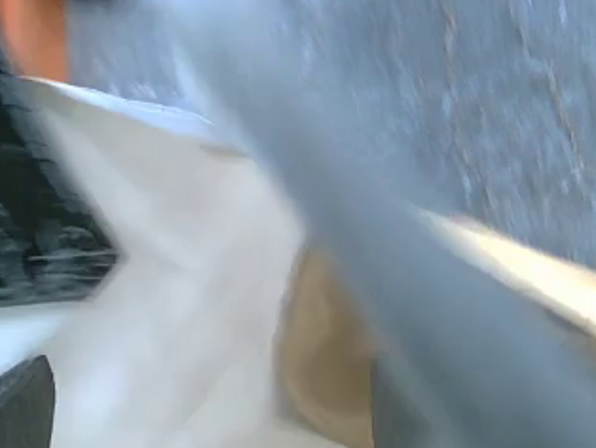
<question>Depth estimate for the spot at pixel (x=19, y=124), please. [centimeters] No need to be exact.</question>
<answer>12</answer>
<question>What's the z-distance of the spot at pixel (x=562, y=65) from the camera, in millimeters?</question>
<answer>378</answer>
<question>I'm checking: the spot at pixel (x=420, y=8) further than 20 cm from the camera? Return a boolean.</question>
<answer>True</answer>
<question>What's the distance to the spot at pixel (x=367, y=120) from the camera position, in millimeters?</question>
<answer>428</answer>
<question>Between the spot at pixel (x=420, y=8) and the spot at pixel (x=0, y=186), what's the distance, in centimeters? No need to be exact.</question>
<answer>33</answer>
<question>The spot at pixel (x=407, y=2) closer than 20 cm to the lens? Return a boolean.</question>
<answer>False</answer>
